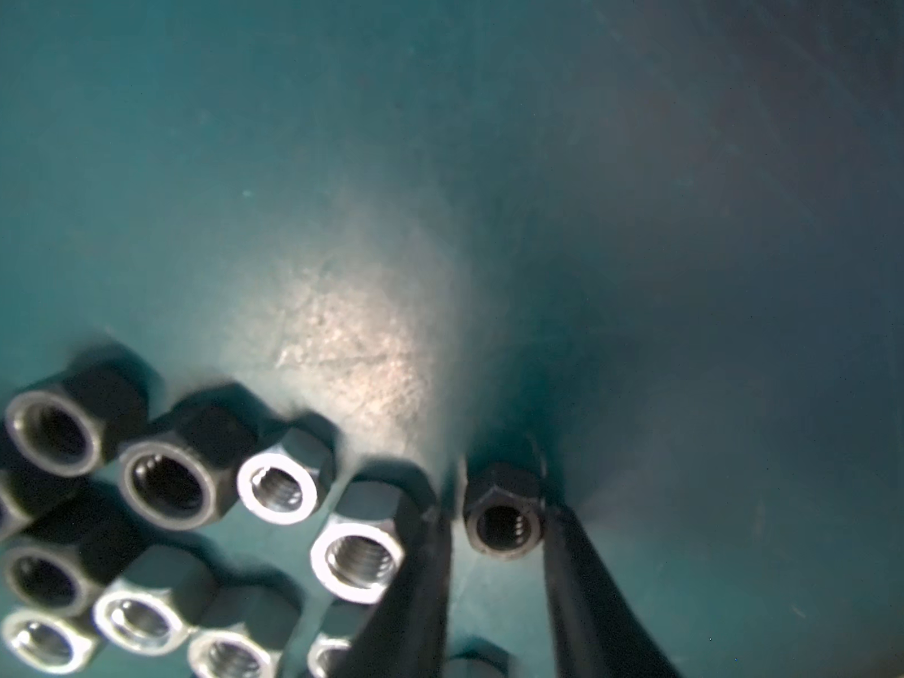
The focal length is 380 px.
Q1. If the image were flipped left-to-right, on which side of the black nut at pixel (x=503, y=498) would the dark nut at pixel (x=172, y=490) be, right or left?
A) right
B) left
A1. A)

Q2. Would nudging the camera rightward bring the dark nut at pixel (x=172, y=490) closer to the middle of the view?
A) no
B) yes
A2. A)

